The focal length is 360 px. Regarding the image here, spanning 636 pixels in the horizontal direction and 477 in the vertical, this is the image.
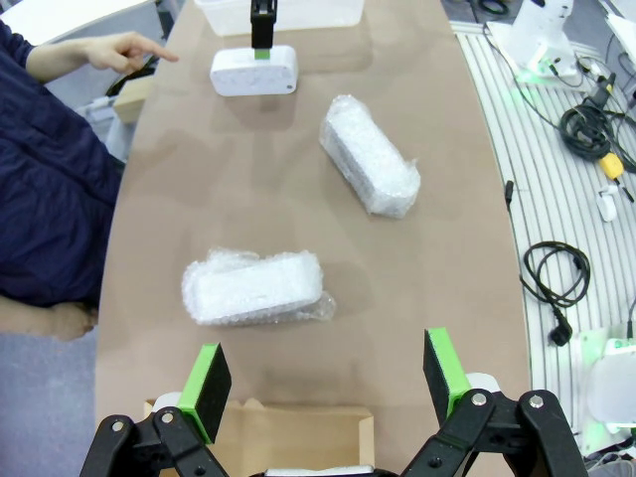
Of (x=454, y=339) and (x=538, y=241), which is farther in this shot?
(x=538, y=241)

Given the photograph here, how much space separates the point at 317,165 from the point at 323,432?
362 mm

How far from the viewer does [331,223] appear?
0.485m

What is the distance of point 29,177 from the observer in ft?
1.370

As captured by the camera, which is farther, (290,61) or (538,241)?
(538,241)

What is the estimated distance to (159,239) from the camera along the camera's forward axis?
48.9 cm

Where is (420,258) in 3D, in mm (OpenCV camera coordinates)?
(131, 19, 464)

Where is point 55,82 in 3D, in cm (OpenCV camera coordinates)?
(-195.7, -118.7, 194.9)

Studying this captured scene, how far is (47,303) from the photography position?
0.534m

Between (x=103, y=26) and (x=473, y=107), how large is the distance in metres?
2.905

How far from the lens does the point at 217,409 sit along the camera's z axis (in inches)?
4.73

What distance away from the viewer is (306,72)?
0.581 metres

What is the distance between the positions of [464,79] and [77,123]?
0.708 meters

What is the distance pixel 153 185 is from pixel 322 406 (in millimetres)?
408

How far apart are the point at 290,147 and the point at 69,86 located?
2395mm

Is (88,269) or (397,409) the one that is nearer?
(397,409)

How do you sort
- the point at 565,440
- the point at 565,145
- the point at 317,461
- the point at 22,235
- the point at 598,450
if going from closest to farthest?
the point at 565,440
the point at 317,461
the point at 22,235
the point at 598,450
the point at 565,145

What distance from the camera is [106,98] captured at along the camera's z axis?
5.266 feet

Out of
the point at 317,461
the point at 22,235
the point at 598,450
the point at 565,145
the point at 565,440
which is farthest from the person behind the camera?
the point at 565,145

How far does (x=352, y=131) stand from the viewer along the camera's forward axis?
44.2 centimetres

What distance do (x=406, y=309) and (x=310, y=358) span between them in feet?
0.442

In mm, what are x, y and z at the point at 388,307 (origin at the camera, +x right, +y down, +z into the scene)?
(84, 80, 444)

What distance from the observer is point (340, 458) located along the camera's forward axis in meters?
0.382
